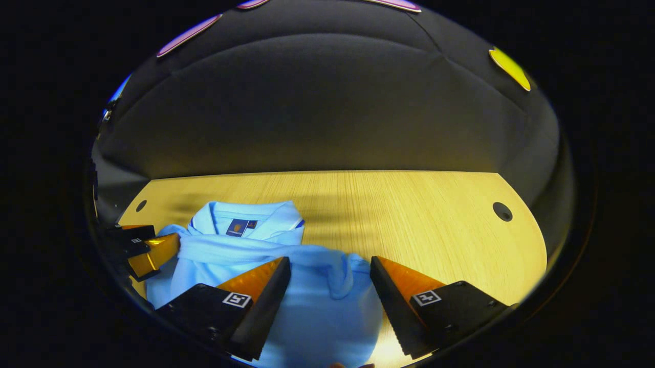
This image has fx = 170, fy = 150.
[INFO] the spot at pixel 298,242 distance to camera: 17.1 cm
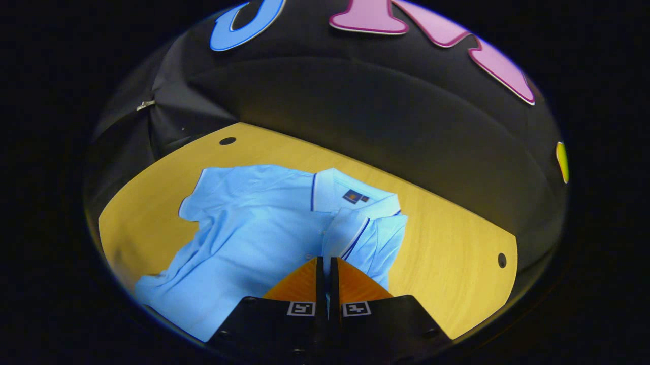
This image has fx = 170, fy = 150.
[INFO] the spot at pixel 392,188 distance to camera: 33.1 cm
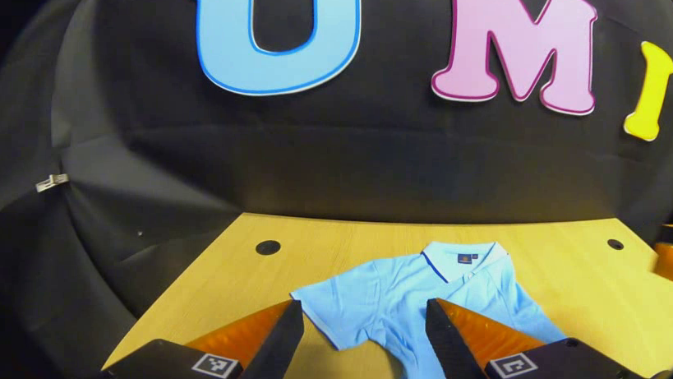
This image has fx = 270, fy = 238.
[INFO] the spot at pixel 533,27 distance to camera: 26.6 cm
